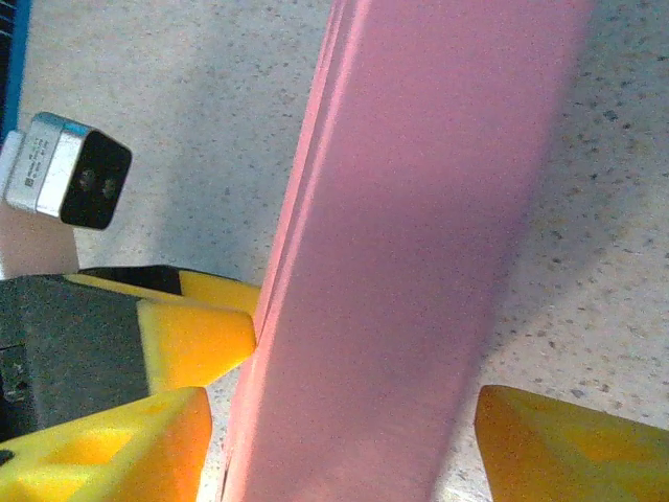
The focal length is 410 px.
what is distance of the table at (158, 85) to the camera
around 338 mm
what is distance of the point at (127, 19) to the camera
around 372 mm
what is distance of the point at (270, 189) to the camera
around 263 mm
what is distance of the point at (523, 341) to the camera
around 177 mm
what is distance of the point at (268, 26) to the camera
around 272 mm
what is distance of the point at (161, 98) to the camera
around 335 mm
